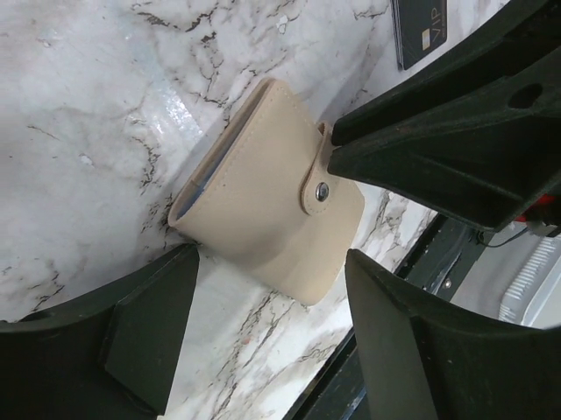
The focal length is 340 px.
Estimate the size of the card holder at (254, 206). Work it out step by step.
True size ≈ 8.2 cm
Opposite edges: (239, 266), (326, 125)
Size in pixels = √((326 - 239)² + (266 - 125)²) = 166 px
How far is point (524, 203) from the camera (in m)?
0.133
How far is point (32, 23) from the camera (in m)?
0.096
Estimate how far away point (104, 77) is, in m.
0.111
